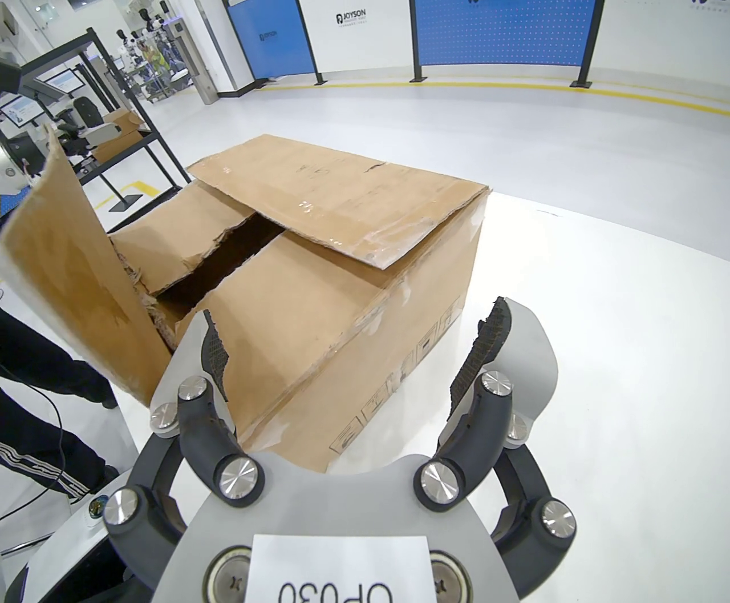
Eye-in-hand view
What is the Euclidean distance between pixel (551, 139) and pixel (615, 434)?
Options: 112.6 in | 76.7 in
76.7 in
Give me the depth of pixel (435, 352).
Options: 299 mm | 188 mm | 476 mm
299 mm
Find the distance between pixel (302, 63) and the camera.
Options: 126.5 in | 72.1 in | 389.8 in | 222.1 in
126.5 in
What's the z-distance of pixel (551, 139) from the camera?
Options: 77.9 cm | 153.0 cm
153.0 cm
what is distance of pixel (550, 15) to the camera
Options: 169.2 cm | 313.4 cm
169.2 cm
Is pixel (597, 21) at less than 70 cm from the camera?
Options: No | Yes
No
